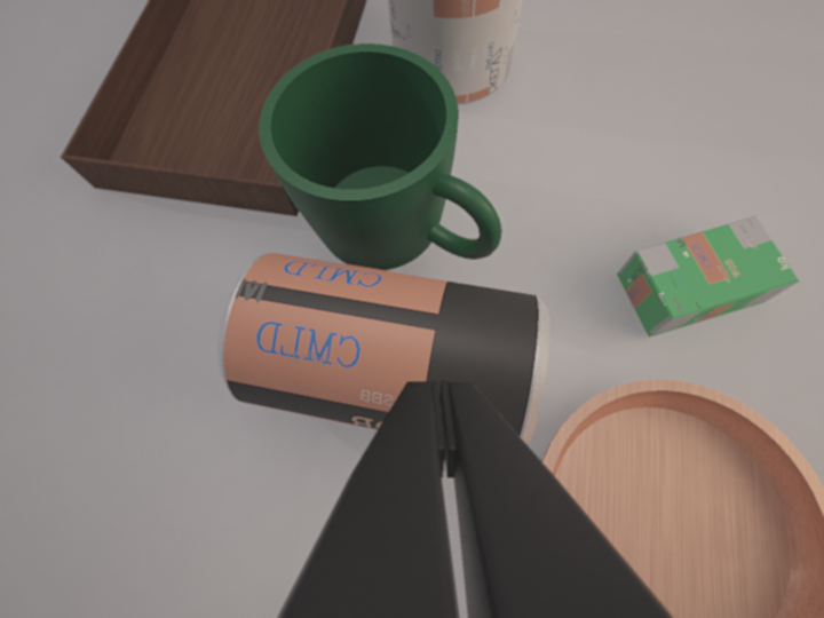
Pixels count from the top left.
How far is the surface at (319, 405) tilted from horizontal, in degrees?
67°
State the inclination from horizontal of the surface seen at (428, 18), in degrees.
90°
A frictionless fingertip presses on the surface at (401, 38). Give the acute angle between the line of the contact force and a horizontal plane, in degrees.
1°
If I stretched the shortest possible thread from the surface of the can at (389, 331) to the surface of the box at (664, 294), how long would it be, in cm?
5.6 centimetres
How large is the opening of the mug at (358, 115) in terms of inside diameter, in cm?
7.3 centimetres
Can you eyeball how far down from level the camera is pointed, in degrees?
68°
